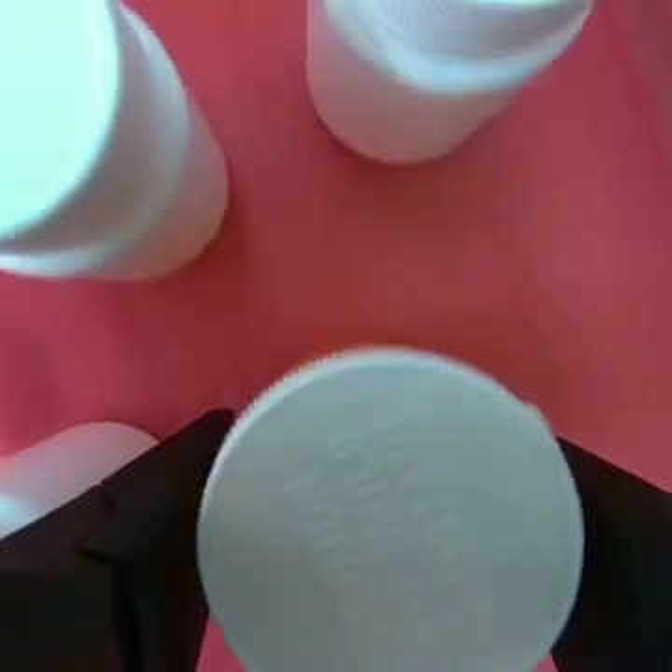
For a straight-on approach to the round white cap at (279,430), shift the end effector 1.5 centimeters left and 2.2 centimeters up.
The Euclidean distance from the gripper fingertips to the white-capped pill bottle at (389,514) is 3.8 centimeters.
